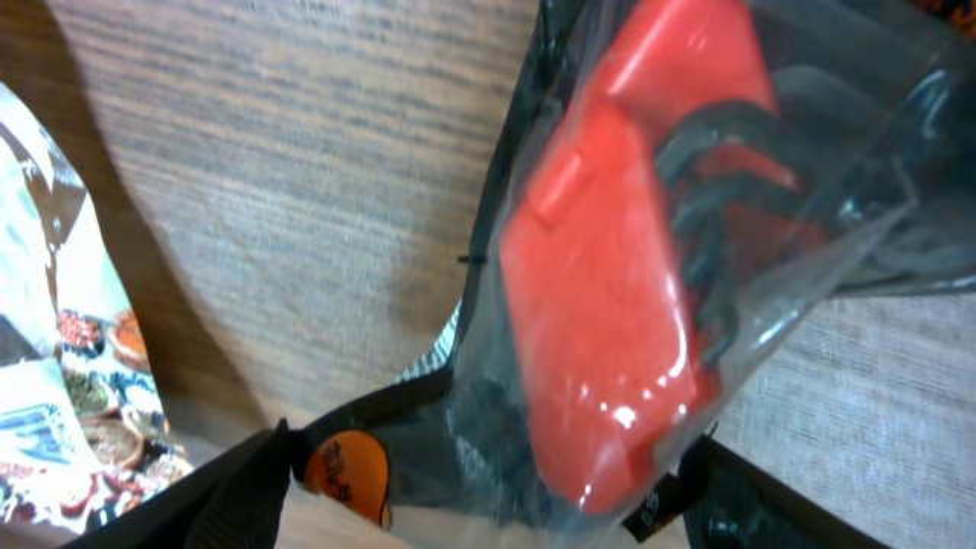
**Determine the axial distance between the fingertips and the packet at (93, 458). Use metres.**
0.023 m

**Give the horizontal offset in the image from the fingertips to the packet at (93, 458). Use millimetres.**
left by 101 mm

